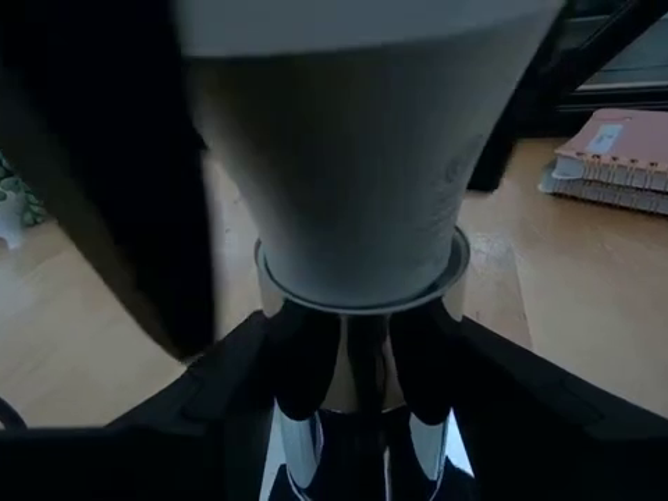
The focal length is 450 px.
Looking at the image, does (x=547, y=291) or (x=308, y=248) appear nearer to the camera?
(x=308, y=248)

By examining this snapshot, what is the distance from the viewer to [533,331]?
6.94 inches

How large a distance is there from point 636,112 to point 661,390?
23.5cm

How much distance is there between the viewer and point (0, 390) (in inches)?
6.63

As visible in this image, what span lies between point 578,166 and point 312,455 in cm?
22.3

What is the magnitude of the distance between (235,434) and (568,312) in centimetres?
16.1

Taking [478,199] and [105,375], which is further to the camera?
[478,199]

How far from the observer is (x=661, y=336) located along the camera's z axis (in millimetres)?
169

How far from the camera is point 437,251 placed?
0.254 ft

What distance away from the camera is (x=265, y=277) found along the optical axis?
0.09 metres

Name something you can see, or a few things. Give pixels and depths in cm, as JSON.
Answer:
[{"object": "chrome socket", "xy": [350, 376], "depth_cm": 8.4}]

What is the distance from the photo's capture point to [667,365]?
157mm

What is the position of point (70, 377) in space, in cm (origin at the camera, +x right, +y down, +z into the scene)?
(-10.4, 5.0, 17.1)

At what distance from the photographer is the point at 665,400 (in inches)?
5.72

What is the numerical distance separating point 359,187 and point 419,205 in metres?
0.01

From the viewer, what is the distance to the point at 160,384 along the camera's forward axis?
165 millimetres

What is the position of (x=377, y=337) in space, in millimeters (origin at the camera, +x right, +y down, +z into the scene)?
(8, 15, 80)

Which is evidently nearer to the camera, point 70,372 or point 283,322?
point 283,322
